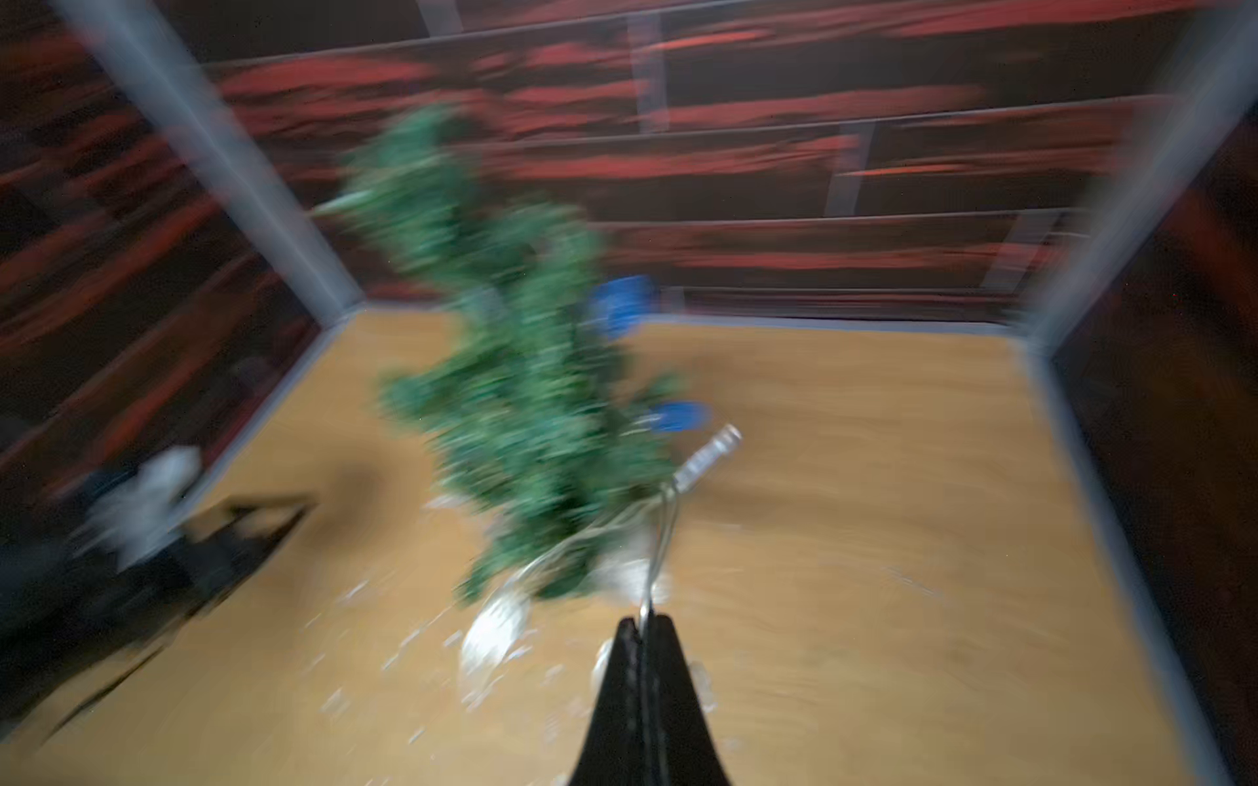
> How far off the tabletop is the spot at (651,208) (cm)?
roughly 17 cm
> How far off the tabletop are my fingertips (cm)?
roughly 38 cm
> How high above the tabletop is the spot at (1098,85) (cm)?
roughly 28 cm
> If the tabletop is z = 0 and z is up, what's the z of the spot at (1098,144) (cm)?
roughly 23 cm
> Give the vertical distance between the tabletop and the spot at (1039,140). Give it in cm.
roughly 23 cm
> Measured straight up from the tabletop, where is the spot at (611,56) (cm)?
roughly 34 cm
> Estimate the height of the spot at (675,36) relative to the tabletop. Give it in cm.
roughly 35 cm
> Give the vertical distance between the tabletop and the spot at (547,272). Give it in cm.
roughly 35 cm
